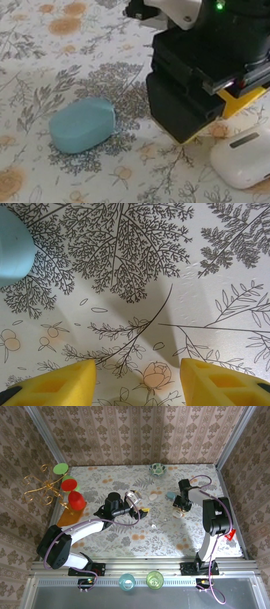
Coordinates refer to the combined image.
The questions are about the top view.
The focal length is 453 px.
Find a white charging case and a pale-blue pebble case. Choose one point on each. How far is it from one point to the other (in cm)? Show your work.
White charging case: at (251, 157), depth ≈ 35.1 cm
Pale-blue pebble case: at (81, 125), depth ≈ 38.4 cm
Difference in the image plane ≈ 13.8 cm
Depth difference = 38.4 - 35.1 = 3.3 cm
Distance = sqrt(difference in the image plane^2 + depth difference^2) = sqrt(13.8^2 + 3.3^2) = 14.2 cm
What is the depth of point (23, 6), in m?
0.600
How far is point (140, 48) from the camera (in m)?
0.507
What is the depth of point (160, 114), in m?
0.352
